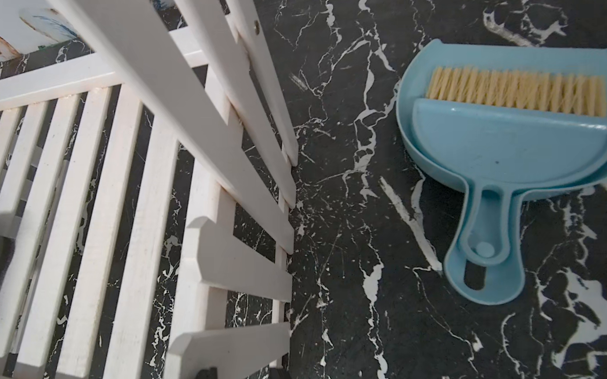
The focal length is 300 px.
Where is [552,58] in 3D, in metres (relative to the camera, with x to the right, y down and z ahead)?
(0.183, -0.091, 0.278)

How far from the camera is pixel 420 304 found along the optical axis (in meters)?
0.232

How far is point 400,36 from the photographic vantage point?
0.318 metres

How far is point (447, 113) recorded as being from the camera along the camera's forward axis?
263mm

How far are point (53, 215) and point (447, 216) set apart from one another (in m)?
0.286

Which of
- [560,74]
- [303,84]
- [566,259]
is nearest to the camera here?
[566,259]

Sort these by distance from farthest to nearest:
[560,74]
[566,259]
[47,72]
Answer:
[560,74] > [566,259] > [47,72]

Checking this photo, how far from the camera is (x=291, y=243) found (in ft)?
0.825

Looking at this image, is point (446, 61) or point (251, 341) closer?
point (251, 341)

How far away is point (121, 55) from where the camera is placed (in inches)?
2.44

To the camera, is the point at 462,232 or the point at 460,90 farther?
the point at 460,90

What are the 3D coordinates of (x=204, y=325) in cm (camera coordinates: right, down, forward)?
(-3.7, 4.7, 10.1)

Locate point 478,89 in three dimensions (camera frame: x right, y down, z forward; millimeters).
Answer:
(133, -72, 274)

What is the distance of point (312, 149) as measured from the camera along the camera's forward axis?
0.292 meters

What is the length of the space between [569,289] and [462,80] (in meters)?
0.158

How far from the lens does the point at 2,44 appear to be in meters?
0.469

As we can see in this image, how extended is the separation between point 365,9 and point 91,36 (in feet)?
1.086

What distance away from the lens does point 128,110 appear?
17.1cm

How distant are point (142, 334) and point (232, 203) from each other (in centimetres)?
7.1

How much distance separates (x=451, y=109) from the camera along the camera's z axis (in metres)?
0.264

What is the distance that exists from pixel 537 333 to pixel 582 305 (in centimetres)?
3.1

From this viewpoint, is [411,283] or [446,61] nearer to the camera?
[411,283]

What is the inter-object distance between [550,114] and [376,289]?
165mm
